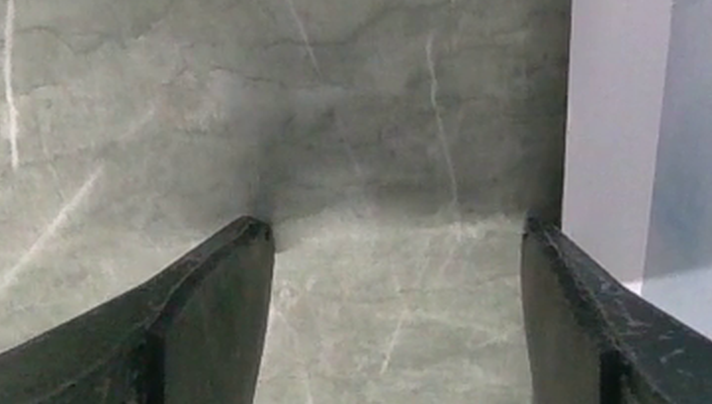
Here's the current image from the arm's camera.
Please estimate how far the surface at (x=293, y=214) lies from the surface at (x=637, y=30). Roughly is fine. 7cm
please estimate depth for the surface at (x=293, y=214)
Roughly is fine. 15cm
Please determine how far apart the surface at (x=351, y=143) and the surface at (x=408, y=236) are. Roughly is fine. 2cm
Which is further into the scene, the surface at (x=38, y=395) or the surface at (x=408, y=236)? the surface at (x=408, y=236)
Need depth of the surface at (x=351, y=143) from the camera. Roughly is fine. 14cm
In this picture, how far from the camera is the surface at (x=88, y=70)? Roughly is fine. 14cm
